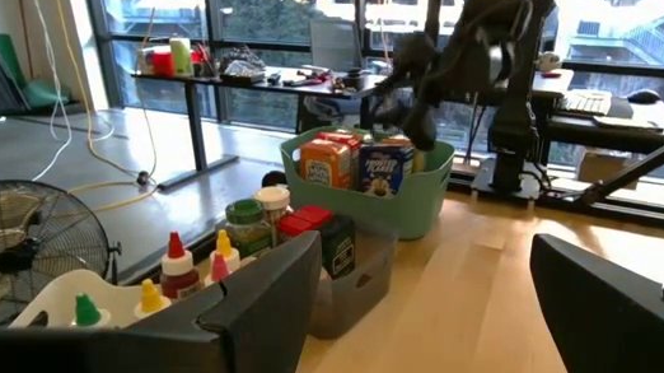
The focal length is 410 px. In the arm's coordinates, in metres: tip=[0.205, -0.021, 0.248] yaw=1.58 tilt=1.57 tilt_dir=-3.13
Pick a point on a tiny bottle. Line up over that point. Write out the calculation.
Tiny bottle: at (93, 316)
Spot straight below the gripper: below the picture
Offset right in the picture ≈ -0.221 m
Offset up in the picture ≈ 0.157 m
Picture right, in the arm's axes = (cos(yaw), sin(yaw)) = (cos(1.58), sin(1.58)) = (-0.009, 1.000)
Picture up, in the arm's axes = (-sin(yaw), cos(yaw)) = (-1.000, -0.009)
Move = offset right × picture right + offset up × picture up = -0.221 × (-0.009, 1.000) + 0.157 × (-1.000, -0.009) = (-0.155, -0.222) m
Target = tip + move = (0.205, -0.021) + (-0.155, -0.222) = (0.050, -0.243) m
Length of the move = √((-0.155)² + (-0.222)²) = 0.271 m
Lined up already (within 0.02 m)? 0.271 ≥ 0.02, so no
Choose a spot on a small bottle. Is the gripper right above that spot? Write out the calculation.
Small bottle: at (181, 283)
Spot straight below the gripper: below the picture
Offset right in the picture ≈ -0.194 m
Offset up in the picture ≈ 0.238 m
Picture right, in the arm's axes = (cos(yaw), sin(yaw)) = (cos(1.58), sin(1.58)) = (-0.009, 1.000)
Picture up, in the arm's axes = (-sin(yaw), cos(yaw)) = (-1.000, -0.009)
Move = offset right × picture right + offset up × picture up = -0.194 × (-0.009, 1.000) + 0.238 × (-1.000, -0.009) = (-0.236, -0.196) m
Target = tip + move = (0.205, -0.021) + (-0.236, -0.196) = (-0.031, -0.217) m
Length of the move = √((-0.236)² + (-0.196)²) = 0.307 m
Lined up (within 0.02 m)? 0.307 ≥ 0.02, so no
